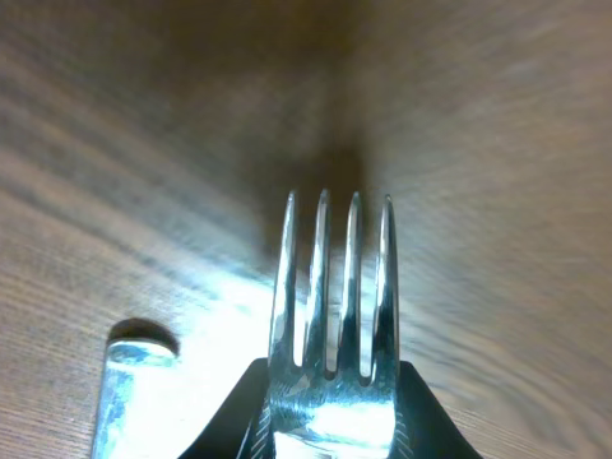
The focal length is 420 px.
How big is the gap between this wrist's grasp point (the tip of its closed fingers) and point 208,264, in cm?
4.1

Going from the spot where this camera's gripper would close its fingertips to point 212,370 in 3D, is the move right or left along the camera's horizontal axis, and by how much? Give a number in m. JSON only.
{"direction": "left", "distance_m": 0.033}

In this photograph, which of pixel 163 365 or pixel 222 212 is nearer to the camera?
pixel 222 212

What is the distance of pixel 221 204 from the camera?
10.0cm

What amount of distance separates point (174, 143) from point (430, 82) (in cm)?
5.8

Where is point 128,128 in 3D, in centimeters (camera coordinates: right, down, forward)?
(-3.7, -2.1, 8.9)

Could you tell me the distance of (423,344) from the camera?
0.423 ft

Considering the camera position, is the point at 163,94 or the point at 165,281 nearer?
the point at 163,94

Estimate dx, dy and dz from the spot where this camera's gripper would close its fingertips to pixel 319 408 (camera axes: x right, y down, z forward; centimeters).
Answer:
(-0.3, 0.0, -1.5)

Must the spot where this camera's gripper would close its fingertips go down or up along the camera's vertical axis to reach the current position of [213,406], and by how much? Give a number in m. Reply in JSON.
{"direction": "down", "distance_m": 0.022}

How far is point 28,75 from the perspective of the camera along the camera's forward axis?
0.08 metres

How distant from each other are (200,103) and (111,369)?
8.1 centimetres

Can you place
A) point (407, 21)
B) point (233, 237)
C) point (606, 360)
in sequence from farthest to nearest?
point (606, 360)
point (233, 237)
point (407, 21)

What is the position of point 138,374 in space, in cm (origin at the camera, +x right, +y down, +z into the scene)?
(-4.8, 4.2, 12.3)

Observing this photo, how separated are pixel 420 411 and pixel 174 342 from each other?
0.08 meters

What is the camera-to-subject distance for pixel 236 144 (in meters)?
0.09

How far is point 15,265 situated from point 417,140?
0.10 m

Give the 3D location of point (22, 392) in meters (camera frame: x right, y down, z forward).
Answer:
(-0.082, 0.047, 0.123)

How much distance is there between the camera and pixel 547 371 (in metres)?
0.14

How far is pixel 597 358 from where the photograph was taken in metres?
0.14

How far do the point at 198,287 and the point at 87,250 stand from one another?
2.8 cm

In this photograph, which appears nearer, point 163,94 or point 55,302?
point 163,94

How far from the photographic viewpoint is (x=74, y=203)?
9.6 cm

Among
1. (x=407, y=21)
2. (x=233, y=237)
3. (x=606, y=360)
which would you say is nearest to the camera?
(x=407, y=21)

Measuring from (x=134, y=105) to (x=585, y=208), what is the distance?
0.381 ft

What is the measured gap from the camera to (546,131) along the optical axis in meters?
0.10

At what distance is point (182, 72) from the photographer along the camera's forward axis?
8.5 cm
